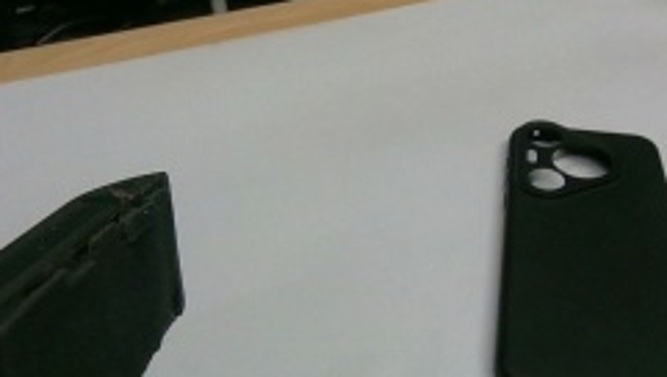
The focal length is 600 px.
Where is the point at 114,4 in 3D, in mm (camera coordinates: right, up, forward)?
(-598, 512, 1757)

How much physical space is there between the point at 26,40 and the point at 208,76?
5.625ft

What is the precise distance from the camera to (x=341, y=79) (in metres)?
0.387

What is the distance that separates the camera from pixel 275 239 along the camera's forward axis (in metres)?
0.277

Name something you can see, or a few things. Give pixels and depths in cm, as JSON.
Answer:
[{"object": "case", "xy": [599, 270], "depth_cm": 23.2}]

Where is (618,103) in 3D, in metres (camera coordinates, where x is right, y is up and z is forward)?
(0.171, 0.051, 0.341)

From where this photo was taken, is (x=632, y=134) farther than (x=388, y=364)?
Yes

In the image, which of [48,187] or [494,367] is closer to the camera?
[494,367]

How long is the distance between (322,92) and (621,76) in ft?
0.630

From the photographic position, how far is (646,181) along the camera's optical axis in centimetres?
27.0

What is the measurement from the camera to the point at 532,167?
285 millimetres

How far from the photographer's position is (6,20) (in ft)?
5.896

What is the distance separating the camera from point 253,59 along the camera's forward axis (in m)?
0.414

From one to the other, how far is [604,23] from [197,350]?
36.6 cm

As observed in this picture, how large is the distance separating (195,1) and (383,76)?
5.603ft

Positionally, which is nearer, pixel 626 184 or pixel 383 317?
pixel 383 317

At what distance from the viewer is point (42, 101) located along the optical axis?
0.387 metres

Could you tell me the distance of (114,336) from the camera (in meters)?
0.078
